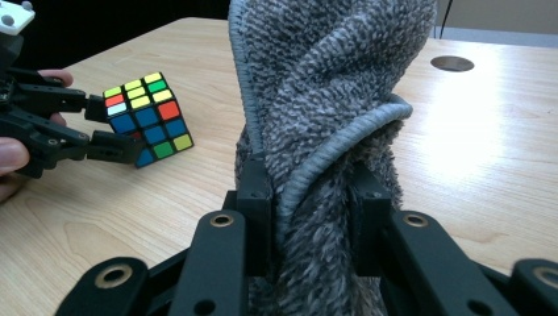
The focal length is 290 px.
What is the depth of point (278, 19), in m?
0.086
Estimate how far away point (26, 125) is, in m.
0.194
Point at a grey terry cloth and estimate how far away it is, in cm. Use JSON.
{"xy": [324, 52], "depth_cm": 8.3}
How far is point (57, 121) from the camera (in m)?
0.250
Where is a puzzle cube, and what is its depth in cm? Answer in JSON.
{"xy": [144, 115], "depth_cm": 23.8}
